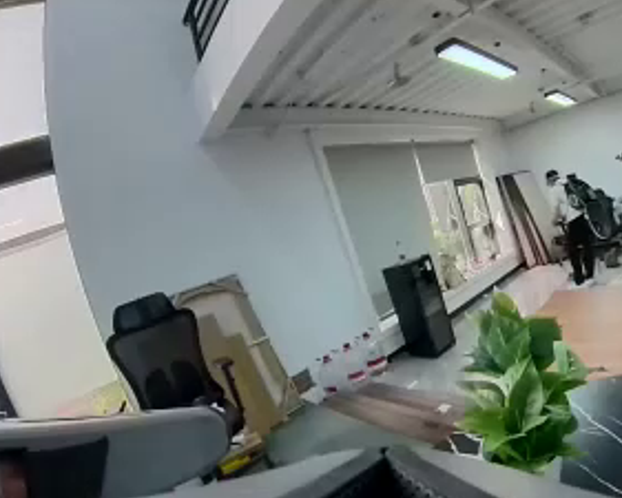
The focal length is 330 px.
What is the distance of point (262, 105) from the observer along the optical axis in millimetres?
3167

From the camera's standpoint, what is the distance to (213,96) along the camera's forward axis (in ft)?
7.962

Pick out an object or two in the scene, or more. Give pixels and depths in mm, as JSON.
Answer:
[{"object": "plant", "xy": [523, 381], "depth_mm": 326}]

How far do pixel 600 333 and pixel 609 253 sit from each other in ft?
13.172

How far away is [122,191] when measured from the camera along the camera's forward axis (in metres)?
2.619

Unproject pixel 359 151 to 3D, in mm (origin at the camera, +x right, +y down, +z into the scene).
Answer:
(570, -1211, 4084)

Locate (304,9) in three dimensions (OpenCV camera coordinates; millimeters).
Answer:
(-84, -1228, 1589)

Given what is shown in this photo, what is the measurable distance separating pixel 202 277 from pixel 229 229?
1.574 feet

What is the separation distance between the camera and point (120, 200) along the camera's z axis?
2.601m

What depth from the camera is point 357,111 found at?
3.797 meters

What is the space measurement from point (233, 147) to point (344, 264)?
1.573m

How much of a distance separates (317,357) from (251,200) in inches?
62.75

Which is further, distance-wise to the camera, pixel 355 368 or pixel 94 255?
pixel 355 368

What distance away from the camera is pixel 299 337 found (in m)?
3.099

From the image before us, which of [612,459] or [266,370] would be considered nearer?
[612,459]

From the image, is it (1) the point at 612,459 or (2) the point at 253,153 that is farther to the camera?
(2) the point at 253,153

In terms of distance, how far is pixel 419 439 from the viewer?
177.5cm

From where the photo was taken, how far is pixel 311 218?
3.415m
